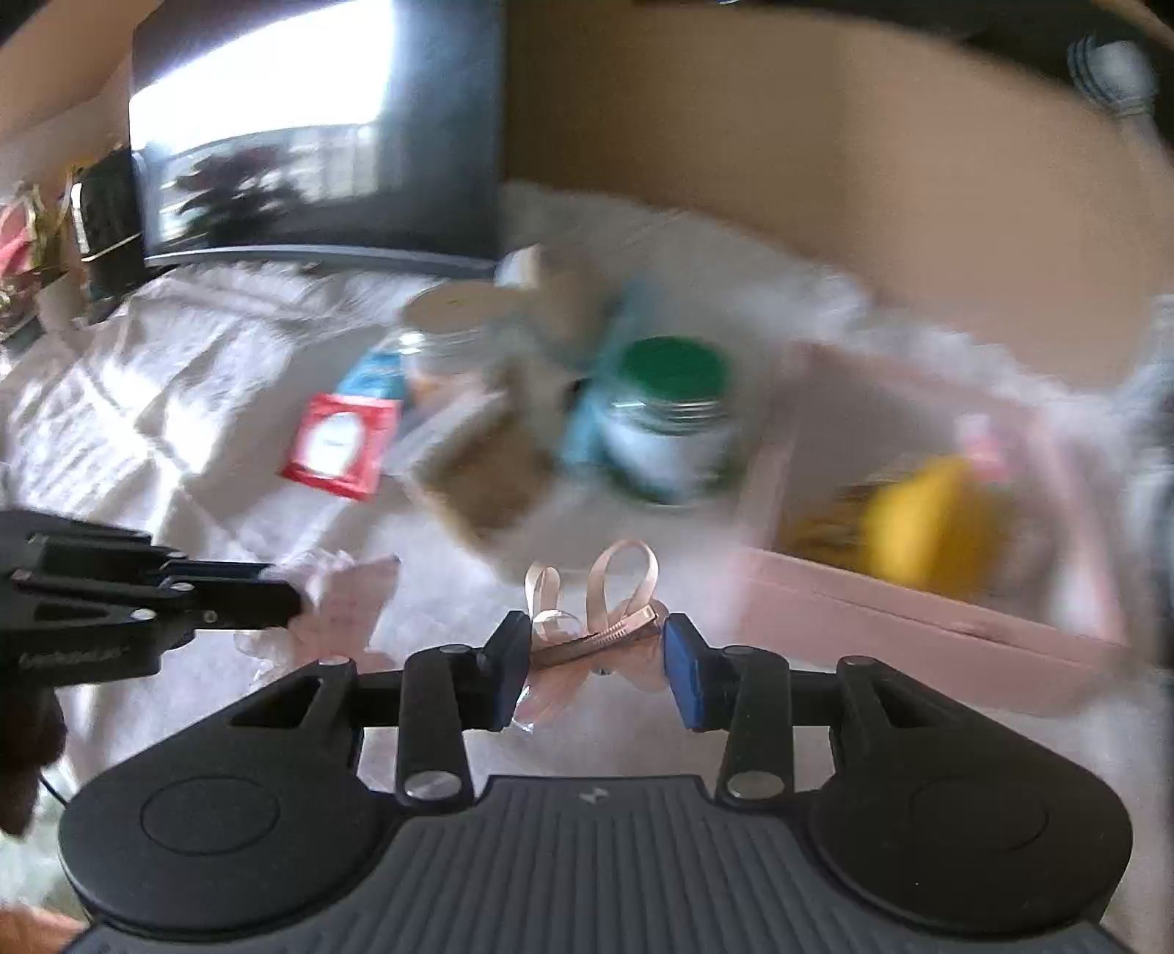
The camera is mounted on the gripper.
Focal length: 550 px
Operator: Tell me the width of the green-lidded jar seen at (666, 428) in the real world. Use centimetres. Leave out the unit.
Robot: 6.7
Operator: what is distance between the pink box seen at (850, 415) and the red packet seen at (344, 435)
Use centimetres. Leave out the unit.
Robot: 34.0
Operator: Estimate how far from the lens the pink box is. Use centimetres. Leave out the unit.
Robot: 34.1
